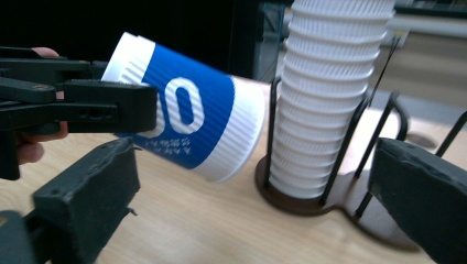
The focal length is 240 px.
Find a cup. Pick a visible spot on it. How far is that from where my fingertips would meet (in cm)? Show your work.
Where the fingertips would meet: pixel (251, 145), depth ≈ 11.2 cm
Cup: pixel (203, 136), depth ≈ 13.9 cm
Ahead = object depth − fingertip depth = 13.9 − 11.2 = 2.7 cm
Right of the fingertips ≈ -2.6 cm
Down from the fingertips ≈ -0.4 cm
Total distance = √(ahead² + right² + down²) = √(2.7² + (-2.6)² + (-0.4)²) = 3.8 cm
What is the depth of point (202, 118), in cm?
13.6
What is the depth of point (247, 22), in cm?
138.6
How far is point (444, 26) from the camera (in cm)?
114.9
